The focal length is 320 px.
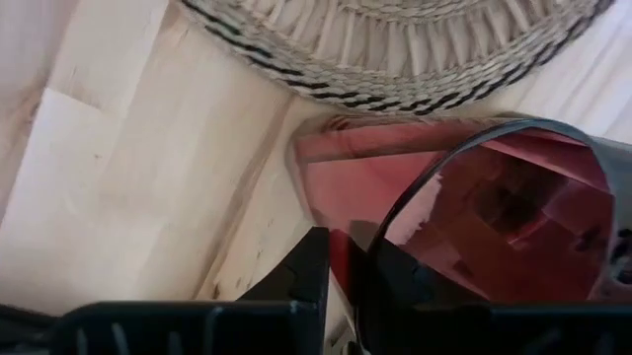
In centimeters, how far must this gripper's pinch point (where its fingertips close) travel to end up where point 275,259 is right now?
16.7

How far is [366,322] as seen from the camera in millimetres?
95

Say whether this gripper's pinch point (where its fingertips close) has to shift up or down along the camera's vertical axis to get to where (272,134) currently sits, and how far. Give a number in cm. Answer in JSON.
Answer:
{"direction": "up", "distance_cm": 5.0}

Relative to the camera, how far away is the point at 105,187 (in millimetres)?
218

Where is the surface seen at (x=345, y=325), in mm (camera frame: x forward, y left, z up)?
(283, -29, -130)

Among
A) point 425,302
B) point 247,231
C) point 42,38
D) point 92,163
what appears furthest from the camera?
point 247,231

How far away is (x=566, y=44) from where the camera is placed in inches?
9.75

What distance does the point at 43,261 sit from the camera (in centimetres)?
22.7

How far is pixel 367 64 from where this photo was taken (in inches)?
8.80

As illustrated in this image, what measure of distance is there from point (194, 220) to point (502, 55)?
0.865 ft

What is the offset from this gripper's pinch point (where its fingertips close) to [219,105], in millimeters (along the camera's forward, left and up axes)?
(105, 73, 69)

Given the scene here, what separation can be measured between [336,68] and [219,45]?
7.8 centimetres

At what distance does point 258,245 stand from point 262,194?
43 mm

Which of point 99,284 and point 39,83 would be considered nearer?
point 39,83

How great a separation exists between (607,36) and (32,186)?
438 mm

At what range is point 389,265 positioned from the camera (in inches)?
2.98

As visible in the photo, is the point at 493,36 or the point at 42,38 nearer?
the point at 42,38

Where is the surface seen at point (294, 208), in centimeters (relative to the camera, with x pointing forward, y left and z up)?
(25.1, 1.4, -2.3)

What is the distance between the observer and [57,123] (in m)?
0.200

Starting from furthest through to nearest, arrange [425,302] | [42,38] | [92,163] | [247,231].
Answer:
[247,231]
[92,163]
[42,38]
[425,302]

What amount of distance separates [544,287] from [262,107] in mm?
193

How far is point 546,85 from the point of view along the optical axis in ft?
0.841

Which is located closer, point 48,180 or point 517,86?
point 48,180

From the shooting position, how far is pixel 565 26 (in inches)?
9.51

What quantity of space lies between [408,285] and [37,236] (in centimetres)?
26.2

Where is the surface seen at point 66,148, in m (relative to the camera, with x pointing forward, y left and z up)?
(0.205, 0.160, 0.020)

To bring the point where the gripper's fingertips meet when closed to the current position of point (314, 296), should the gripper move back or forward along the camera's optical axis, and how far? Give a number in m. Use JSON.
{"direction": "back", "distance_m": 0.048}
